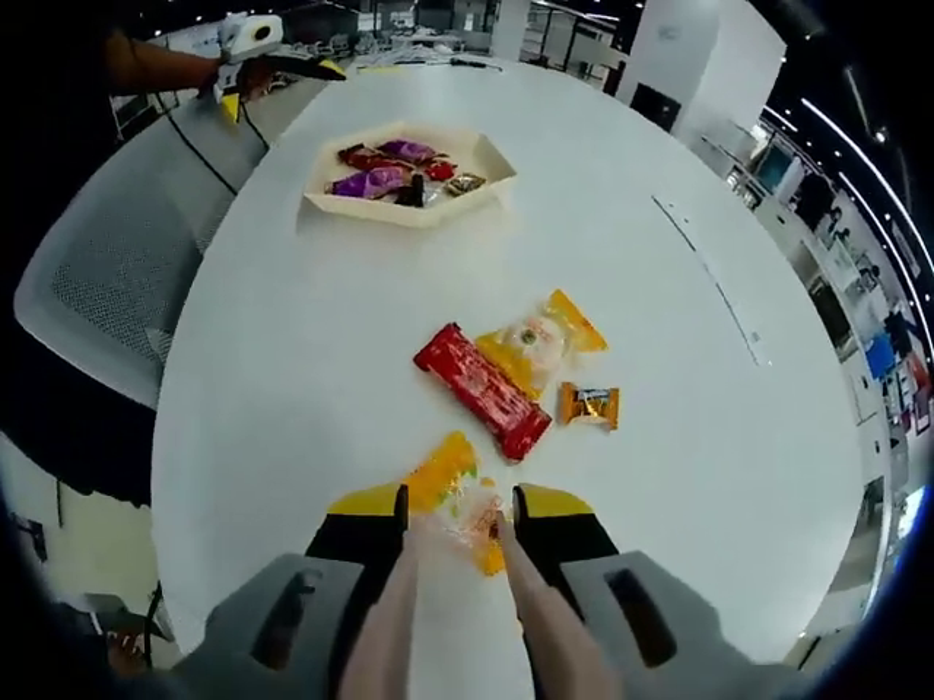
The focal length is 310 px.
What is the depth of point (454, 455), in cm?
15.7
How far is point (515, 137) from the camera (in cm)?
38.6
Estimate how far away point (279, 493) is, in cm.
13.7
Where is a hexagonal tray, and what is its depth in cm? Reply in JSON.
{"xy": [475, 153], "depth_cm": 31.2}
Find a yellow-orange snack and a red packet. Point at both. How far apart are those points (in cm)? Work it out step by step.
Yellow-orange snack: at (578, 404), depth ≈ 17.5 cm
Red packet: at (453, 358), depth ≈ 17.6 cm
Offset across the image ≈ 8.1 cm
Depth offset = 17.6 - 17.5 = 0.1 cm
Straight-line distance = sqrt(offset across the image^2 + depth offset^2) = sqrt(8.1^2 + 0.1^2) = 8.1 cm
